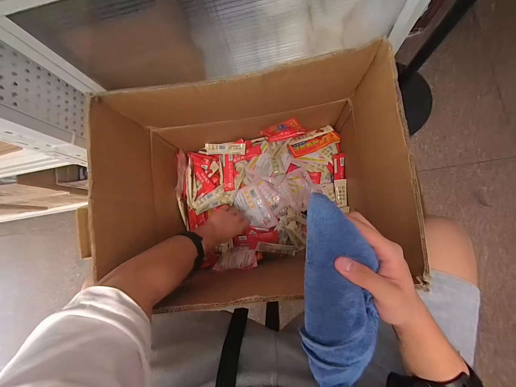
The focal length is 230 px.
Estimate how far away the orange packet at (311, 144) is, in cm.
67.4
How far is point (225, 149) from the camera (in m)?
0.725
